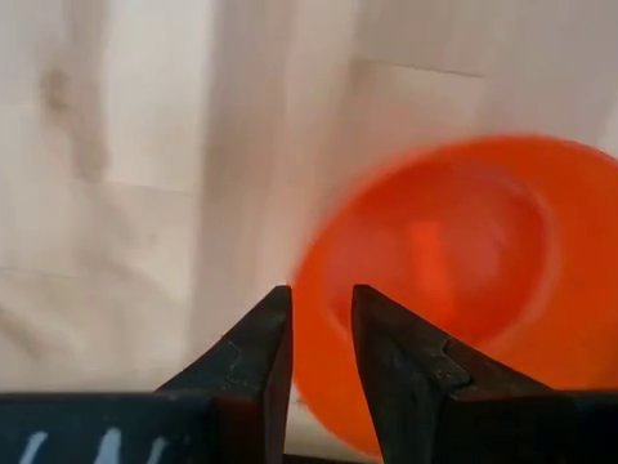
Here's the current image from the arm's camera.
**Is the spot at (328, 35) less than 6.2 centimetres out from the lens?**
no

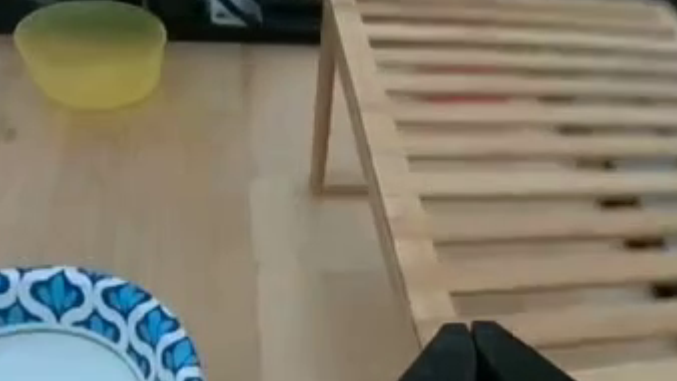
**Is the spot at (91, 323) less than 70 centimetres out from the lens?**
yes

